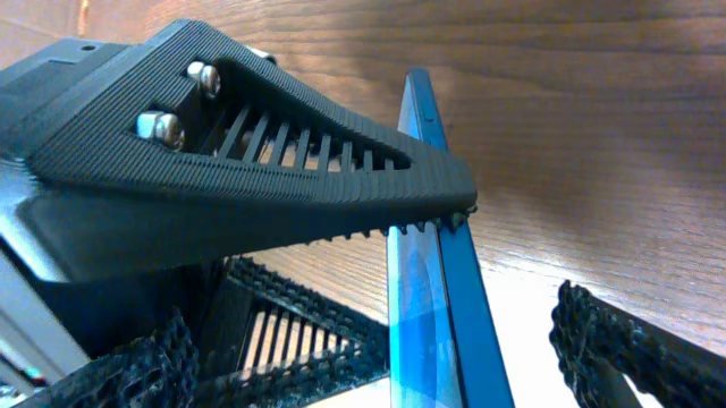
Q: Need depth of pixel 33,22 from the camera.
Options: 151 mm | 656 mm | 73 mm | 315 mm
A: 656 mm
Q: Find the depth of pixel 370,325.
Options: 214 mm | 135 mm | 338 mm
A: 135 mm
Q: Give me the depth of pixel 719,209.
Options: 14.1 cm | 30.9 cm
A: 14.1 cm
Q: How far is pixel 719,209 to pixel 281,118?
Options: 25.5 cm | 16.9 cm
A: 16.9 cm
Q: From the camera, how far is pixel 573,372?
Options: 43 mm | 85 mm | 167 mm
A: 85 mm
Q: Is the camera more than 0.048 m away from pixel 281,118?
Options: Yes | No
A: Yes
